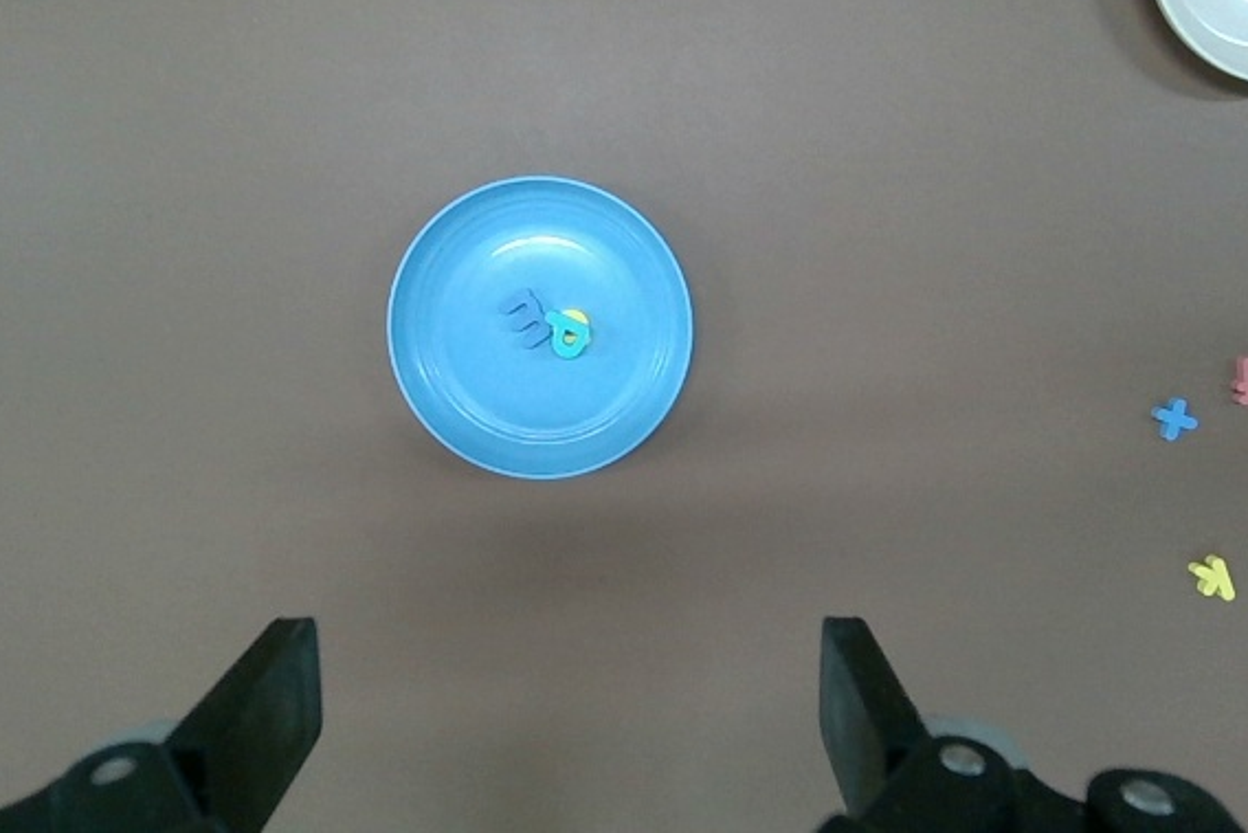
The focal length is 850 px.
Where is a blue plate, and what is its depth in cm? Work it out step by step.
Pixel: (539, 321)
Edge pixels: (387, 327), (691, 327)
Size in the image = 691 − 387 = 304 px
Actual size ≈ 19.6 cm
Depth = focal length × actual size ÷ size in the image = 850 × 19.6 ÷ 304 = 54.8 cm
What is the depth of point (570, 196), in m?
0.552
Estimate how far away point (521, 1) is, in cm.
55.4
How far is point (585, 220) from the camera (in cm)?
55.9
